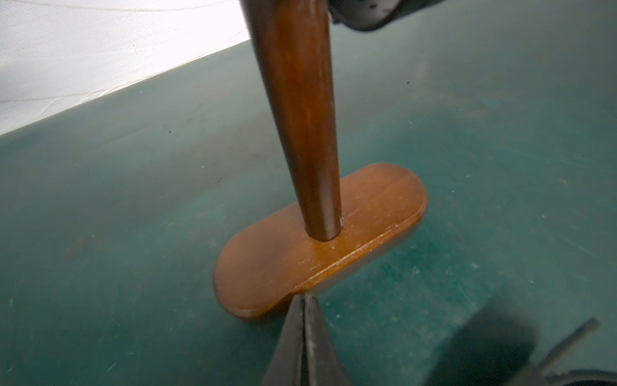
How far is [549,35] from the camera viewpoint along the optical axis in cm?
22.4

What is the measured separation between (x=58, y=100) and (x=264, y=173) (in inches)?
14.35

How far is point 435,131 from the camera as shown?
165 mm

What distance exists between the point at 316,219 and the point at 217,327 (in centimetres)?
7.2

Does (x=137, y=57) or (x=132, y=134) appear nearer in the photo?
(x=132, y=134)

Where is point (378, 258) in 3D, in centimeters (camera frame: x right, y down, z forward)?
(3.9, 3.6, 11.5)

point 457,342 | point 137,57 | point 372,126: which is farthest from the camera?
point 137,57

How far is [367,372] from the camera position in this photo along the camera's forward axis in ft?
0.29

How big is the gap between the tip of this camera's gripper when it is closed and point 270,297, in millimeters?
16

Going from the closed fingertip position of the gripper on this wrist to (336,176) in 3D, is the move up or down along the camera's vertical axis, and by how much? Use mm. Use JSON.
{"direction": "up", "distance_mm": 54}

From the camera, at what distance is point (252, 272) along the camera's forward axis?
0.11 metres

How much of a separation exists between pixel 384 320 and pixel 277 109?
96 millimetres

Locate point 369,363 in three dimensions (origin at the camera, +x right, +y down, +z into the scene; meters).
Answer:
(0.027, 0.069, 0.090)

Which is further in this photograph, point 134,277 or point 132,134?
point 132,134

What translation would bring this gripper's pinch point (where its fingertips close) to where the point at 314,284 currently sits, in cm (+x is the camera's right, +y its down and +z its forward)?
(0.4, -0.8, 0.4)

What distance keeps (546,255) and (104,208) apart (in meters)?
0.28

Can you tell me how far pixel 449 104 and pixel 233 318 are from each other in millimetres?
215

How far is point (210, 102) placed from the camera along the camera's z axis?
0.25 meters

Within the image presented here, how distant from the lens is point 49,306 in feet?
0.42

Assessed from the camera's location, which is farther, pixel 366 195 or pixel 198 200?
pixel 198 200

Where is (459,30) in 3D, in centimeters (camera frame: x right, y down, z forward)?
(19.0, -17.9, 26.3)

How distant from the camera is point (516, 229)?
0.368 ft

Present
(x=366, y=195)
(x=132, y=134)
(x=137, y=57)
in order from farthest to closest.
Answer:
(x=137, y=57), (x=132, y=134), (x=366, y=195)

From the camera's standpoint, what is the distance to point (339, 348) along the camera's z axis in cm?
9.5

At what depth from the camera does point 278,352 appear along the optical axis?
0.214ft

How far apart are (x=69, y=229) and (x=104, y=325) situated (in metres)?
0.10

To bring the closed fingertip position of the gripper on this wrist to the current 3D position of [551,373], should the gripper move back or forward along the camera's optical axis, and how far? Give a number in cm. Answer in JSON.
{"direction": "back", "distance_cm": 1.8}
